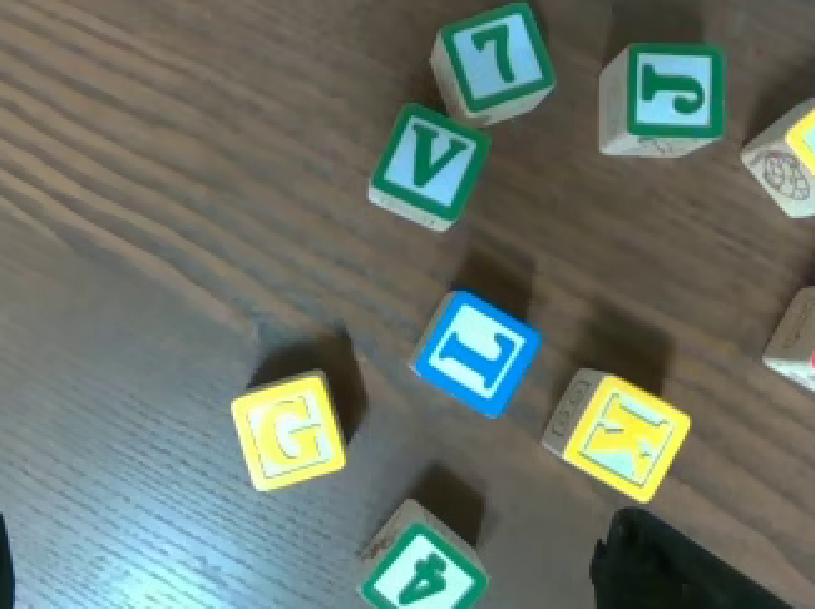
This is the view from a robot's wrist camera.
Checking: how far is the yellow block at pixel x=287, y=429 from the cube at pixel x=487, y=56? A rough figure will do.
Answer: 13 cm
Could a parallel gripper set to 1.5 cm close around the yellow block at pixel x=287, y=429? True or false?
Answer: False
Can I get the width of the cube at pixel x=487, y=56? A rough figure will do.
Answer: 3 cm
